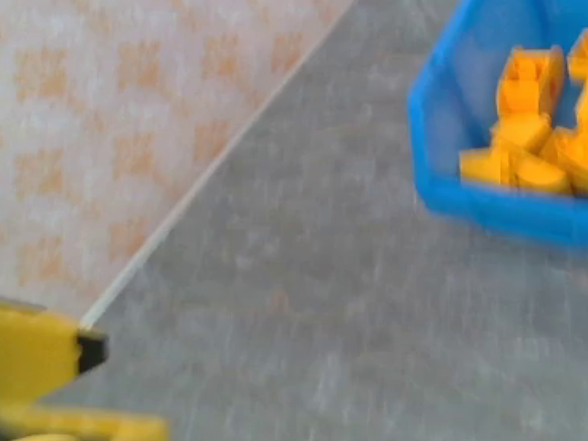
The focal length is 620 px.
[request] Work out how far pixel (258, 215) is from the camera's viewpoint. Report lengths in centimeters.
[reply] About 57.6 centimeters from the camera.
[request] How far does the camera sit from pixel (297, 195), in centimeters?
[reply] Looks like 56.6 centimeters.
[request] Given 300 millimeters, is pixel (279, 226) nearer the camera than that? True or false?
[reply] False.
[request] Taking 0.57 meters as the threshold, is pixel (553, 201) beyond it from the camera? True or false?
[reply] False.
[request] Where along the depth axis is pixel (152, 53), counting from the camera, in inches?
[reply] The depth is 25.6 inches.
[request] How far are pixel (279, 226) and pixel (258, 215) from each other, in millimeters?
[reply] About 30 millimeters apart.
